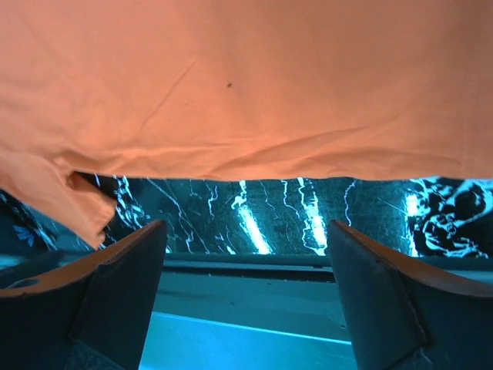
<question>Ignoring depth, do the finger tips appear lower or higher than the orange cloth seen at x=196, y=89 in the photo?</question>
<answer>lower</answer>
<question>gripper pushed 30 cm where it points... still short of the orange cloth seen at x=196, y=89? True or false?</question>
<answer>false</answer>
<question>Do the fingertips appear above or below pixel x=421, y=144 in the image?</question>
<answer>below</answer>
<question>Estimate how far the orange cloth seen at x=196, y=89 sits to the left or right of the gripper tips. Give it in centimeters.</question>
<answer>left: 3.9 cm</answer>
